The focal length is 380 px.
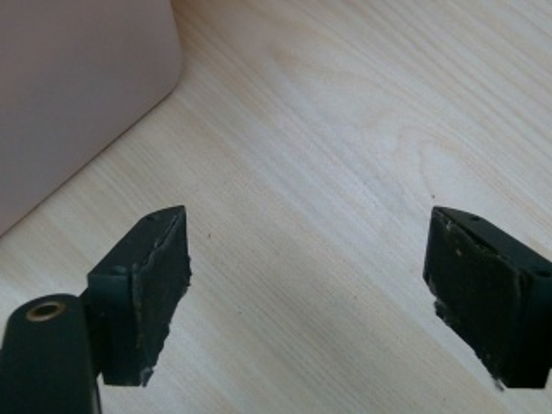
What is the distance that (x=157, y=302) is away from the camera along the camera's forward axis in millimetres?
77

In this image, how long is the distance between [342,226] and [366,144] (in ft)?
0.143

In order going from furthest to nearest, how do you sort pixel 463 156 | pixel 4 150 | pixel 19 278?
1. pixel 463 156
2. pixel 19 278
3. pixel 4 150

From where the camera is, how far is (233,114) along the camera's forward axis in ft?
0.600

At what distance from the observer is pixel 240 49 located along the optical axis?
0.626ft

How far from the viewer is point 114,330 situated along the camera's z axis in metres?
0.068

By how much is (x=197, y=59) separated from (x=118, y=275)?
14.9 centimetres

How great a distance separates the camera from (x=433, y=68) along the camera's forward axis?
0.197 meters

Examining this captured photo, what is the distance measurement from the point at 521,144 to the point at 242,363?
175 mm

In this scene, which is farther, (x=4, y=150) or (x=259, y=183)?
(x=259, y=183)

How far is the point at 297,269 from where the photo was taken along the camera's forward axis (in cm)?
17.0

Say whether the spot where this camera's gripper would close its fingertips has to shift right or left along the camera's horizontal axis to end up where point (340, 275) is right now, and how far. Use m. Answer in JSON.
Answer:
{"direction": "right", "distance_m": 0.021}

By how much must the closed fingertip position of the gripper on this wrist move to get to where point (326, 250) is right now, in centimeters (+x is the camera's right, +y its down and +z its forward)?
(1.5, 1.4, 6.0)

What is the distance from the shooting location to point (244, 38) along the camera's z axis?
0.192 metres

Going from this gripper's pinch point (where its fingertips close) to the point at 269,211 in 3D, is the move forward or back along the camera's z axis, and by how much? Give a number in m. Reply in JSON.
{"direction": "forward", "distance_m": 0.062}

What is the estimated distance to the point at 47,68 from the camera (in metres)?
0.112

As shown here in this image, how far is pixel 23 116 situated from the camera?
0.118m

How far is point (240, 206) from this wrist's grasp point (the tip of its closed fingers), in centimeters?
6.7

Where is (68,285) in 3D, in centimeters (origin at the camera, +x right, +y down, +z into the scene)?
(-9.0, 3.4, 16.1)

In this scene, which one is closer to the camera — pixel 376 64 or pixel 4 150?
pixel 4 150

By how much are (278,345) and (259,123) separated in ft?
0.340

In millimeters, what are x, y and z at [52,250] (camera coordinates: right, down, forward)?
(-98, 19, 163)

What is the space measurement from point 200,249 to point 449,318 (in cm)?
10.9

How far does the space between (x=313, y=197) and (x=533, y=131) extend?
12.2 centimetres

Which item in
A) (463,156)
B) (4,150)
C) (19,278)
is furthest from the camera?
(463,156)

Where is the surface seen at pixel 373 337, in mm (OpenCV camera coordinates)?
(43, 58, 167)

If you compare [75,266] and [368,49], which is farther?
[368,49]
